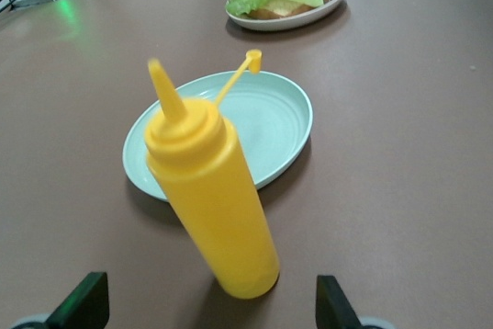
Query: Give the depth of the yellow squeeze bottle relative to the camera.
[A] 0.153 m
[B] 0.072 m
Result: A
Query: Does the direction the gripper faces take it within 0.05 m of the mint-green plate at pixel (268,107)?
[A] Yes
[B] No
Result: B
Query: From what the wrist cam shows, up or down to be dead-on the yellow squeeze bottle?
[A] up
[B] down
Result: A
Query: how far left or right do the fingers have to go to be in line with the yellow squeeze bottle
Result: left by 0.007 m
